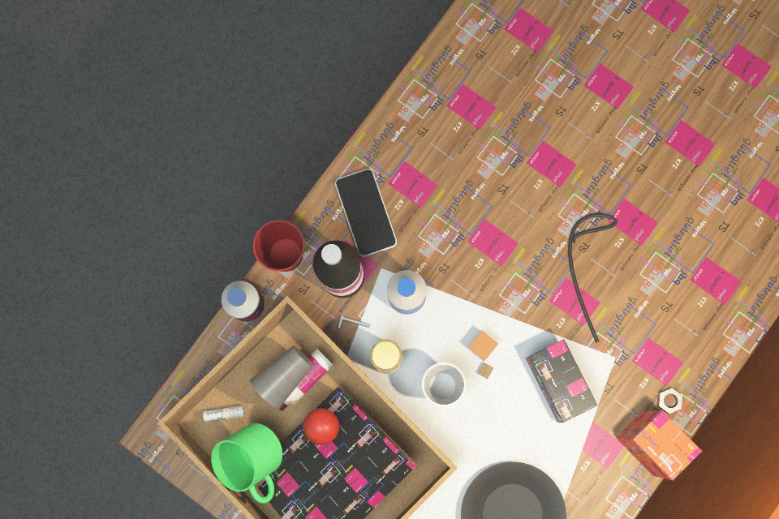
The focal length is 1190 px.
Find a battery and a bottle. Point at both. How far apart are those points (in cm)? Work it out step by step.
Battery: at (224, 413), depth ~ 205.7 cm
Bottle: at (338, 268), depth ~ 187.4 cm
Offset across the image ~ 32.6 cm
Depth offset = 205.7 - 187.4 = 18.3 cm
Distance = sqrt(offset across the image**2 + depth offset**2) = sqrt(32.6**2 + 18.3**2) = 37.4 cm
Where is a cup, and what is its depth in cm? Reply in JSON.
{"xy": [279, 246], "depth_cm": 211.5}
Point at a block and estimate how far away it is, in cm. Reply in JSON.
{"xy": [483, 345], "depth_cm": 205.0}
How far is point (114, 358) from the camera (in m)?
3.023
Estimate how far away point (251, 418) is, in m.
2.076
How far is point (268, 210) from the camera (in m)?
3.065
